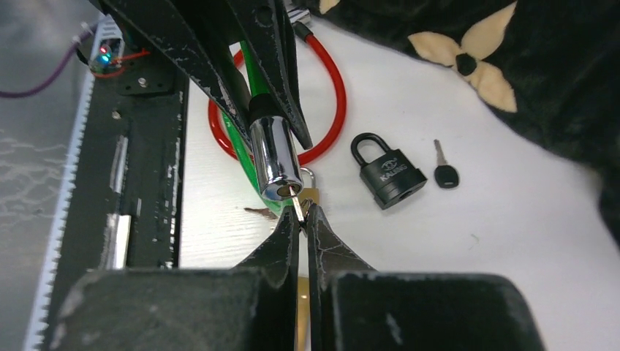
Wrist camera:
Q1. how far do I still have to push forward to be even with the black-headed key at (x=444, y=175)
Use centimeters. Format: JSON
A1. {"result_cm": 14.3}

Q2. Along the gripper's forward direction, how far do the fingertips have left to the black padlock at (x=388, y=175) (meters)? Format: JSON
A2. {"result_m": 0.127}

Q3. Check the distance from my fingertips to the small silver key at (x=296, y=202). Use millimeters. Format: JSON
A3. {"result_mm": 8}

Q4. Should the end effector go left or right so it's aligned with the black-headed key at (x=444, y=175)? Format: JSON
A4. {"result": "right"}

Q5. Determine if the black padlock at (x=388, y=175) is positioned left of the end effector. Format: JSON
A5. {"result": false}

